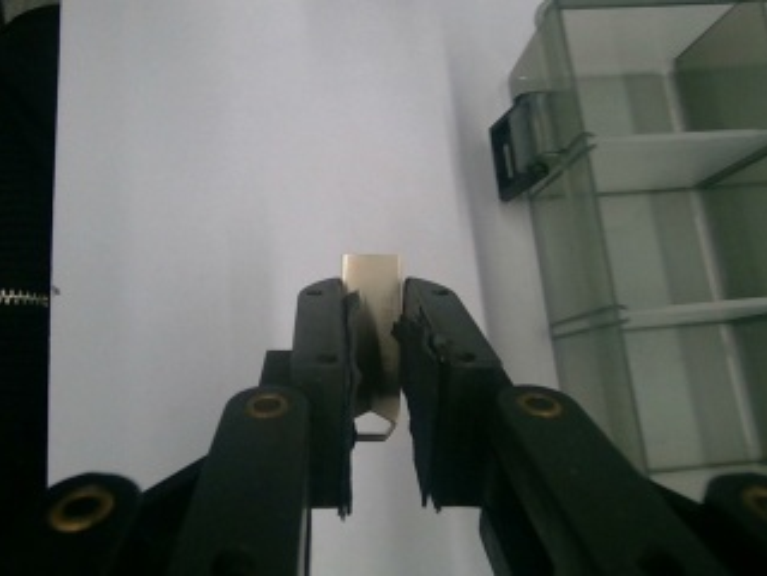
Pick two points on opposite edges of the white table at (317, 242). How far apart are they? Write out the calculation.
True size ≈ 16.1 cm
Edges: (56, 242), (530, 242)
Size in the image = 530 − 56 = 474 px
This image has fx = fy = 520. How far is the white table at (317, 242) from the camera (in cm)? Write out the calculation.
Depth = focal length × true size ÷ size in the image = 520 × 16.1 ÷ 474 = 17.7 cm
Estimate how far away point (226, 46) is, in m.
0.19
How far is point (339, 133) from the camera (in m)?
0.18
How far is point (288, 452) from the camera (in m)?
0.06
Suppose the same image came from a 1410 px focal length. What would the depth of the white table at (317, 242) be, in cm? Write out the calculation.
Depth = focal length × true size ÷ size in the image = 1410 × 16.1 ÷ 474 = 47.9 cm
